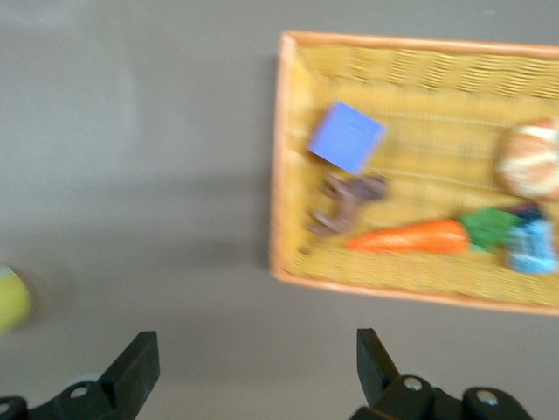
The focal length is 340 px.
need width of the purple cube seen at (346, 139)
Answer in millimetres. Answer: About 67 millimetres, judging by the image.
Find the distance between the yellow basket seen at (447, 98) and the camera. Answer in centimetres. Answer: Depth: 41.3 centimetres.
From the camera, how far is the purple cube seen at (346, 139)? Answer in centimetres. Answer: Somewhere near 37.4 centimetres.
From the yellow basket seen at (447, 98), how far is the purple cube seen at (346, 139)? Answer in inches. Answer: Approximately 5.9 inches.
